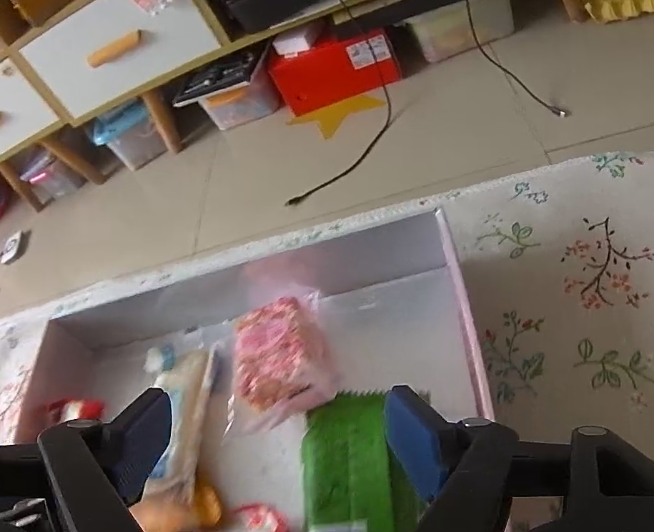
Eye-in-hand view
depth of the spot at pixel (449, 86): 89.4 cm
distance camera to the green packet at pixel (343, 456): 19.2 cm
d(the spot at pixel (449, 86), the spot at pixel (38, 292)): 91.5 cm
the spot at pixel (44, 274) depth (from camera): 104.2 cm
